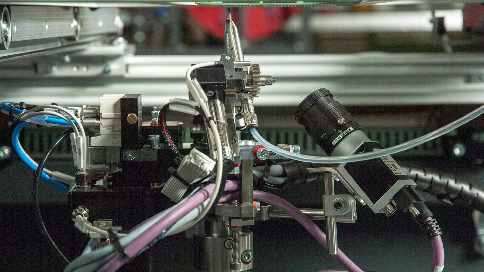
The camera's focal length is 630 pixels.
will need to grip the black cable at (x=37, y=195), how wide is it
0.4 cm.

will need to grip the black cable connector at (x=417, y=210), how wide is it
1.4 cm.

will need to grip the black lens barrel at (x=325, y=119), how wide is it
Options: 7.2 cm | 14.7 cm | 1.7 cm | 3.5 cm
3.5 cm

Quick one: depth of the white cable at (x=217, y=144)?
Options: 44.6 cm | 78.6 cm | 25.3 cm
44.6 cm

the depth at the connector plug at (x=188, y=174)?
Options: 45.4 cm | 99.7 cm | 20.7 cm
45.4 cm

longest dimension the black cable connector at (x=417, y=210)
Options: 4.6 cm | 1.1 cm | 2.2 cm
4.6 cm

